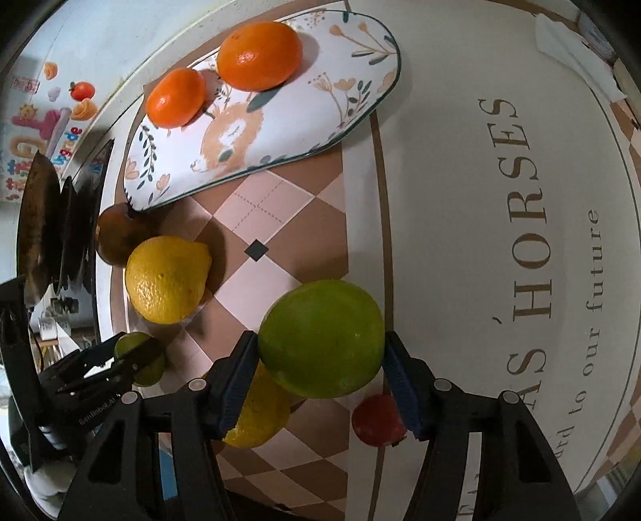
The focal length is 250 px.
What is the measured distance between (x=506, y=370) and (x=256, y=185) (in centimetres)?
19.9

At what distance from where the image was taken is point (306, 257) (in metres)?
0.147

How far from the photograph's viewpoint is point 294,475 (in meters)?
0.151

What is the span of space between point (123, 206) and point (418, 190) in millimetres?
241

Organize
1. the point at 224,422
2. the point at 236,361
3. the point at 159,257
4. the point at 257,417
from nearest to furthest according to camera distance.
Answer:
the point at 224,422, the point at 236,361, the point at 257,417, the point at 159,257

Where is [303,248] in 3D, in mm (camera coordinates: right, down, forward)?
(-9, -14, 147)

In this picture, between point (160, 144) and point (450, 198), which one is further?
point (160, 144)

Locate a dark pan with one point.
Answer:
(38, 224)

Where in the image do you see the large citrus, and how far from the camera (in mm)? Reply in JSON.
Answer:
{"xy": [166, 278], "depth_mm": 130}

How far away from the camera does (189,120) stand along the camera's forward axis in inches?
7.15

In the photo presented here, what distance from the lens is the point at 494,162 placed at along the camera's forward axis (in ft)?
0.349

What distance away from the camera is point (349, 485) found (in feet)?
0.444

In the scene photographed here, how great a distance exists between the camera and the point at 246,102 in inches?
6.21

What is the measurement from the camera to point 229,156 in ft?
0.519

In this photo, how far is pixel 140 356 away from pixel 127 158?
0.685 feet

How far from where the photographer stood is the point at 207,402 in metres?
0.066

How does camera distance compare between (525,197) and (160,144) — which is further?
(160,144)

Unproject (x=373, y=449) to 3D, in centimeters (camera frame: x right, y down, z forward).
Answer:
(3.6, 11.6, 13.1)

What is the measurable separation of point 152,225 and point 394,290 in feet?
0.700
